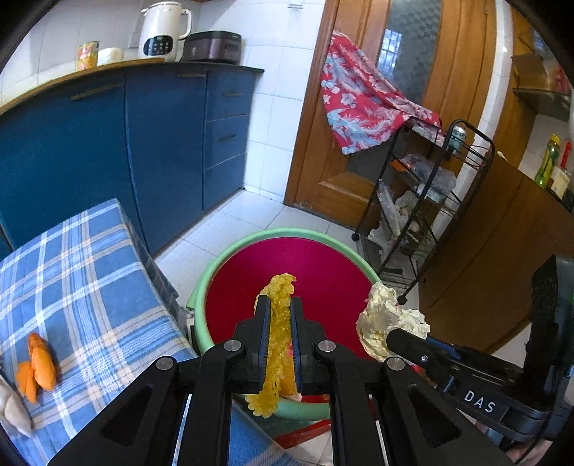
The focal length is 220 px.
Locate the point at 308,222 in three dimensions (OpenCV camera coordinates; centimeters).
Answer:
(15.3, -12.7, 126.0)

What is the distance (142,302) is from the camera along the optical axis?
175 mm

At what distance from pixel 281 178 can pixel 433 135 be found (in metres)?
0.879

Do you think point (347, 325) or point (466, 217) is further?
point (466, 217)

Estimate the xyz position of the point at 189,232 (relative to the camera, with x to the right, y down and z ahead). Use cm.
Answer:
(-45.9, -6.4, 103.4)

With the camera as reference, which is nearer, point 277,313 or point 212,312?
point 277,313

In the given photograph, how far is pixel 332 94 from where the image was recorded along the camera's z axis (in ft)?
2.708

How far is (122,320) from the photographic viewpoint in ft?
0.507

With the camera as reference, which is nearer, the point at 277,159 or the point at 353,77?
the point at 353,77

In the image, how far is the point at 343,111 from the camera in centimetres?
83.0

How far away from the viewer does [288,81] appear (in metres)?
0.907

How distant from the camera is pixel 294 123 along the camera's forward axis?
3.436 ft

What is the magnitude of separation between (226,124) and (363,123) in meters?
0.634

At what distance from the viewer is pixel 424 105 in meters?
0.714

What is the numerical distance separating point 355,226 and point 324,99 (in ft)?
2.398

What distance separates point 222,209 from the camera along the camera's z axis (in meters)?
1.214

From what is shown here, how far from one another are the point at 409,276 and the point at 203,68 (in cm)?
129.5

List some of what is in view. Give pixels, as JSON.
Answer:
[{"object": "yellow foam net", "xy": [278, 333]}, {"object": "checked cloth", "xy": [90, 272]}]
